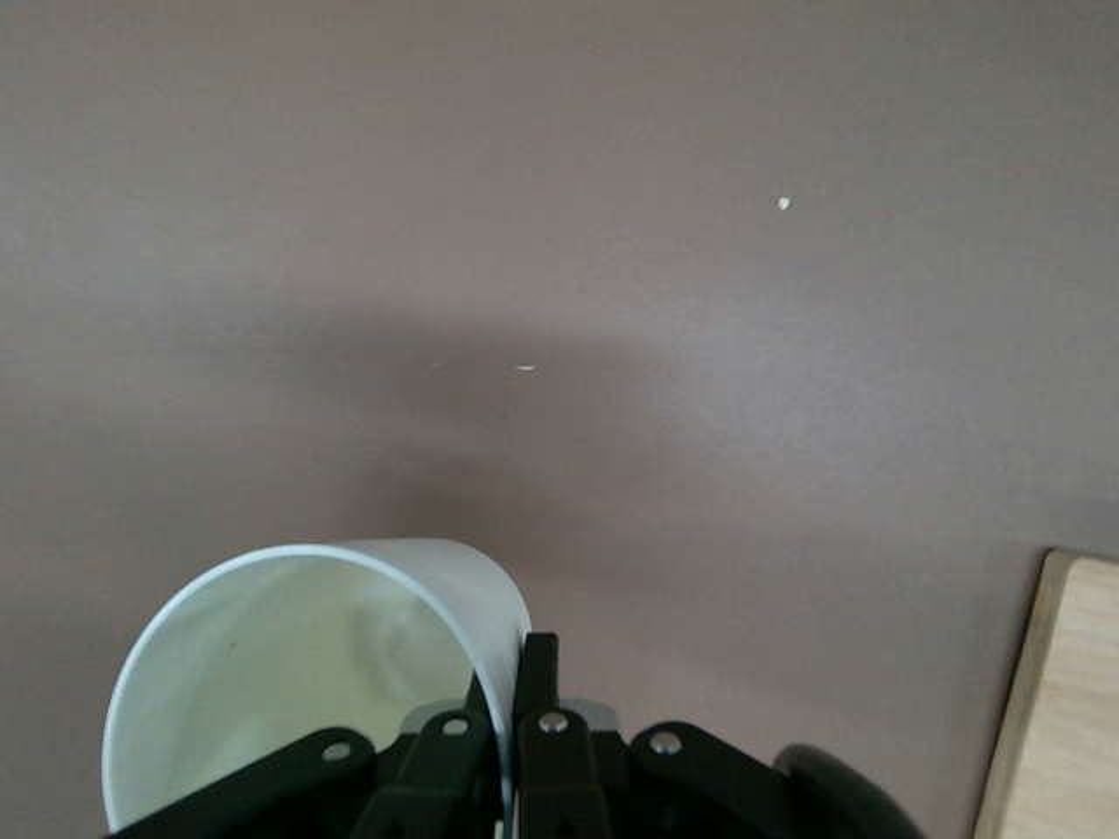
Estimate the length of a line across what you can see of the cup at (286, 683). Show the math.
Physical span ≈ 7.5 cm
Edges: (116, 686), (515, 681)
Span in pixels = √((515 − 116)² + (686 − 681)²) = 399 px
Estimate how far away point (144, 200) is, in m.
0.299
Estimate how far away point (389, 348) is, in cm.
29.4
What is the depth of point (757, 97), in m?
0.276
